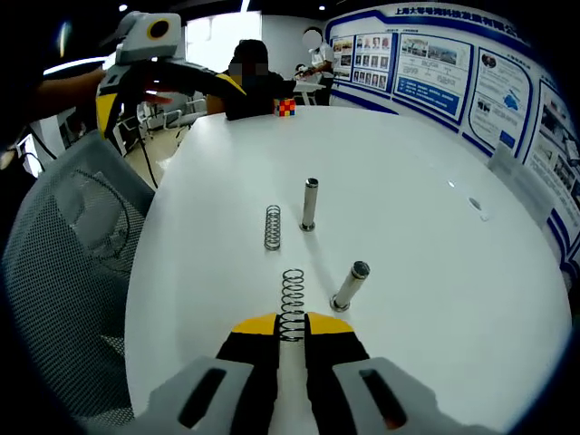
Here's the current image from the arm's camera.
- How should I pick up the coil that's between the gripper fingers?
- Close the fingers gently so the wire coil isn't crushed or bent.
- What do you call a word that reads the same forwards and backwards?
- A palindrome
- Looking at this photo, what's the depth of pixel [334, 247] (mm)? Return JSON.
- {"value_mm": 190}
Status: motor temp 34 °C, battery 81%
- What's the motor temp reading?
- 34 °C
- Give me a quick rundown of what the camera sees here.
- A white table holds metal springs and upright metal pins, with a gripper reaching in from the bottom edge. Another gripper-like device with yellow tips is at the upper left, near a dark mesh chair. People are in the background and blue-and-white display panels line the wall on the right.
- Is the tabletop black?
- No, the tabletop is white.
